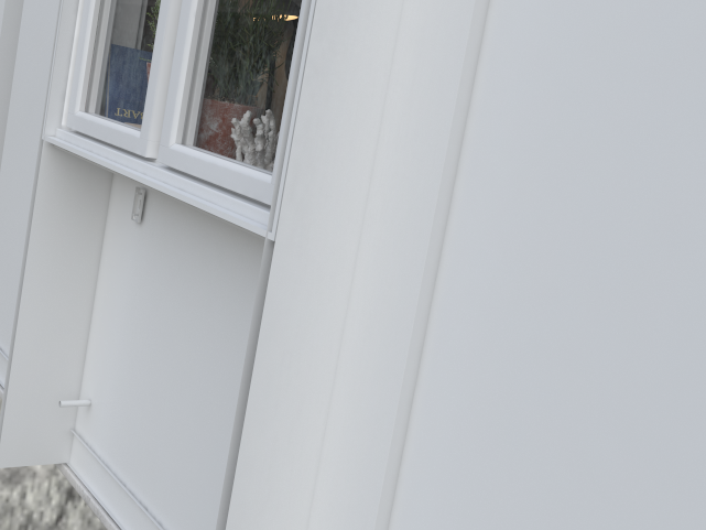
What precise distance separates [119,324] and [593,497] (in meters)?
1.42

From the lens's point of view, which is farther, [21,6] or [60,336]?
[21,6]

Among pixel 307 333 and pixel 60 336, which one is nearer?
pixel 307 333

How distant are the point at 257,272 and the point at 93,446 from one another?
2.77ft

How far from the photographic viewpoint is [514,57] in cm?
127

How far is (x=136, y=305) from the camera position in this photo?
2.22 m

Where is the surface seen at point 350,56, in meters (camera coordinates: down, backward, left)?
(-0.30, -1.40, 0.00)

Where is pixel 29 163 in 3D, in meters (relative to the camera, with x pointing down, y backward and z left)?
(-0.30, -2.90, 0.94)

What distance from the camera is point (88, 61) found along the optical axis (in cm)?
220

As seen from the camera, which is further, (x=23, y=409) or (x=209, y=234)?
(x=23, y=409)

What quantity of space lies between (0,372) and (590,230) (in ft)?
7.56

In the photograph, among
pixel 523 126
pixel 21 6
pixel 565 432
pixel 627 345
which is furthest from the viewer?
pixel 21 6

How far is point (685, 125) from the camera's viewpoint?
1047mm

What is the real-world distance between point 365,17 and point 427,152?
0.22 metres

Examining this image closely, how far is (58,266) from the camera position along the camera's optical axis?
92.9 inches

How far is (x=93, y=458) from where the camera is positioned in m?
2.37

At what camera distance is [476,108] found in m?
1.33

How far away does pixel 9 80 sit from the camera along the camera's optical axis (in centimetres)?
328

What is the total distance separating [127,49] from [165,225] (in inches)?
14.9

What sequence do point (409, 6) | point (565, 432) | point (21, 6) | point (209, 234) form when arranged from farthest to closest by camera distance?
point (21, 6) > point (209, 234) > point (409, 6) > point (565, 432)

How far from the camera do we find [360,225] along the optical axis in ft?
4.87

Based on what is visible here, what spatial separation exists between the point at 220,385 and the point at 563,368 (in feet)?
2.86

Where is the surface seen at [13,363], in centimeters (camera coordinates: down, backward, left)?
(23, -236, 79)
